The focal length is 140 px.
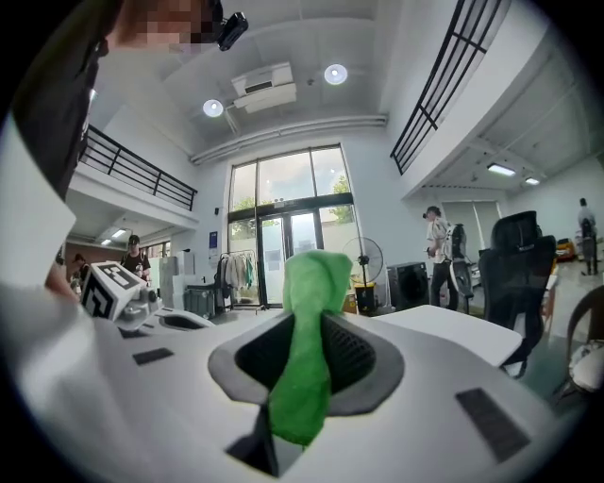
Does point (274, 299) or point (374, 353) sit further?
point (274, 299)

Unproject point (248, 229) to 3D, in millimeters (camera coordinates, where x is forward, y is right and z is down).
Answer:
(3786, -1646, -288)

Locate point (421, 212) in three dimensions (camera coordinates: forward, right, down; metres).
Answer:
(2.985, 2.852, -0.687)

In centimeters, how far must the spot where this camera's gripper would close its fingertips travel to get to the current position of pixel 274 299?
369.8

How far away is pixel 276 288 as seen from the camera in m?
3.434

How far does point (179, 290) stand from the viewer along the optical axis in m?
2.891

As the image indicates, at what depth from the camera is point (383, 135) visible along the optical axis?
11.252 feet

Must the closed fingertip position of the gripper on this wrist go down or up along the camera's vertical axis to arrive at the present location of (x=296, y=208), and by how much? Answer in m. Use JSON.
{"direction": "up", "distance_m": 0.866}

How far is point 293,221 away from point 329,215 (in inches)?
37.98

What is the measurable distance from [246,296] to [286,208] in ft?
8.779

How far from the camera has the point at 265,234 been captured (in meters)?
3.698

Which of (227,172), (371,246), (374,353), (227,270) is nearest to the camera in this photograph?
(374,353)

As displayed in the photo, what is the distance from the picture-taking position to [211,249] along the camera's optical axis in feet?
11.453

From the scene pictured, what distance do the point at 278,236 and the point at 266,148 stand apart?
2.761m

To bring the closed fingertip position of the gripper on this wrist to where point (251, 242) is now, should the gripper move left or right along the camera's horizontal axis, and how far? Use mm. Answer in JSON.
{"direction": "left", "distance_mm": 1519}

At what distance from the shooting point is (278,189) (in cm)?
388.3

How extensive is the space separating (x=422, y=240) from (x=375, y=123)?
3.522 meters

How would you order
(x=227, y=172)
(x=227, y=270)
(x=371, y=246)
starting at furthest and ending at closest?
1. (x=227, y=172)
2. (x=227, y=270)
3. (x=371, y=246)

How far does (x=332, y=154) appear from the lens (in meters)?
3.884

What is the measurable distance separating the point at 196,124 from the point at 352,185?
5.341 meters

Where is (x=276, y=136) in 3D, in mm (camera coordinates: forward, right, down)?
(3596, -934, -3060)

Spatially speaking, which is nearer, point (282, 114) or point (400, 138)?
point (400, 138)

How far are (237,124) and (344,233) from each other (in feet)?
15.452

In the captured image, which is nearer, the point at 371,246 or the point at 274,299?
the point at 371,246

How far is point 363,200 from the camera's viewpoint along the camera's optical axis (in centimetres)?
323.8

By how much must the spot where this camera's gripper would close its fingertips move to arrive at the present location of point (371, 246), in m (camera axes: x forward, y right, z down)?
(2.206, 1.095, 0.061)

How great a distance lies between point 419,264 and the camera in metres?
2.145
